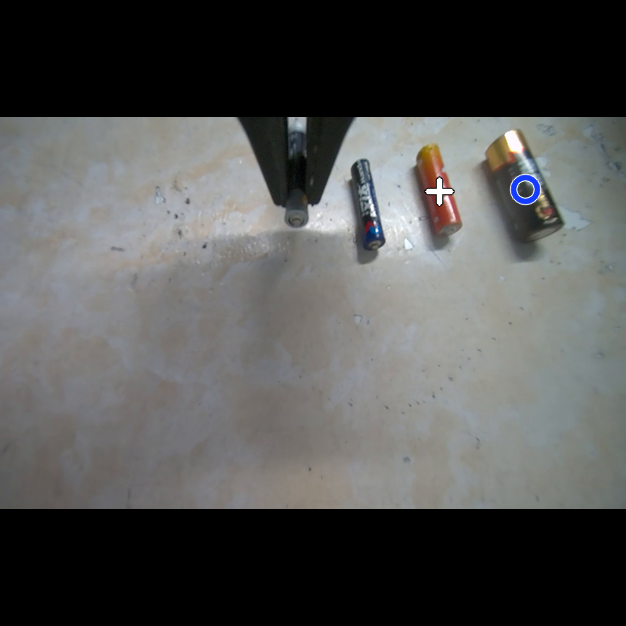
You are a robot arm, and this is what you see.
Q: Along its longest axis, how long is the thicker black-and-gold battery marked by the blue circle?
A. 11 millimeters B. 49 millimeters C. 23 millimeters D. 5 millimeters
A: B
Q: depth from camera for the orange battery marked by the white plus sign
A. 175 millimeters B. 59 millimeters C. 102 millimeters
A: C
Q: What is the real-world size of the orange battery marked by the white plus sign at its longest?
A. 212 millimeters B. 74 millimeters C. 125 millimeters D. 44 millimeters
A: D
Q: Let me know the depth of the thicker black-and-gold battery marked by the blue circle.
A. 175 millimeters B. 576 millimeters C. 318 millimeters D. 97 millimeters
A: D
